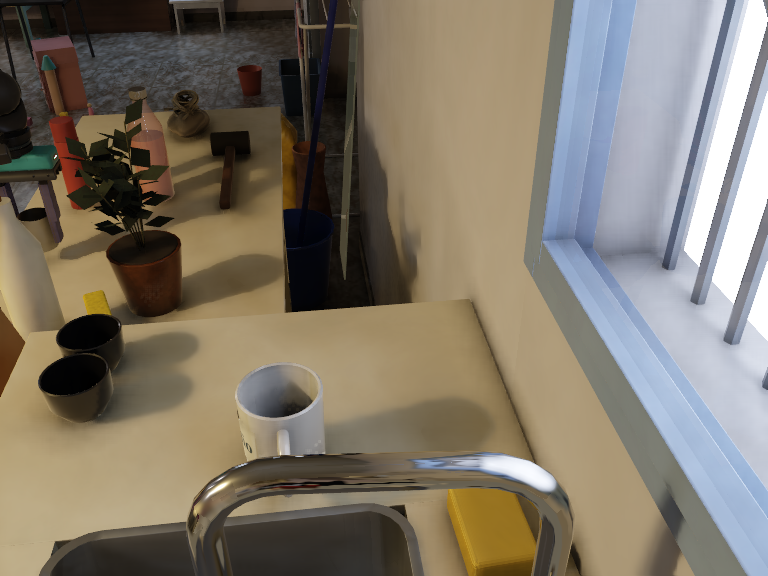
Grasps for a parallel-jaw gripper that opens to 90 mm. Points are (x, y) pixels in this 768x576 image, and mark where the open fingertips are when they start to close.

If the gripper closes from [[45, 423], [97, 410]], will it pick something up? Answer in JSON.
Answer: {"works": false, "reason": "finger_hits_object"}

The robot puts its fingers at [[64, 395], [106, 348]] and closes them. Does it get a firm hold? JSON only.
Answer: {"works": false, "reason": "slips"}

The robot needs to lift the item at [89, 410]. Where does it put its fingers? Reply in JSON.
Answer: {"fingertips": [[53, 357], [122, 366]]}

